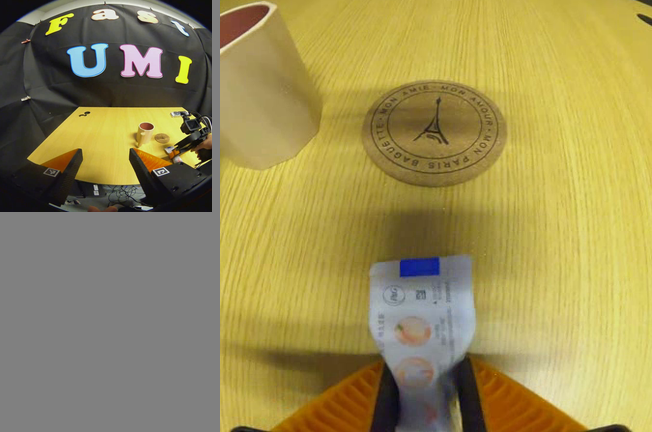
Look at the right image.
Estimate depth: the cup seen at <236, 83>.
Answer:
The cup seen at <236, 83> appears at a camera distance of 121 mm.
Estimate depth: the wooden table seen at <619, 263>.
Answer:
The wooden table seen at <619, 263> appears at a camera distance of 174 mm.
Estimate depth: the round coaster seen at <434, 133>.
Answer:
The round coaster seen at <434, 133> appears at a camera distance of 207 mm.
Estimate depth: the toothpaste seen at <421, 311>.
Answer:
The toothpaste seen at <421, 311> appears at a camera distance of 128 mm.
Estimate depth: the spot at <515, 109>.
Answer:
The spot at <515, 109> appears at a camera distance of 218 mm.
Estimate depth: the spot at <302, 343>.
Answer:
The spot at <302, 343> appears at a camera distance of 152 mm.
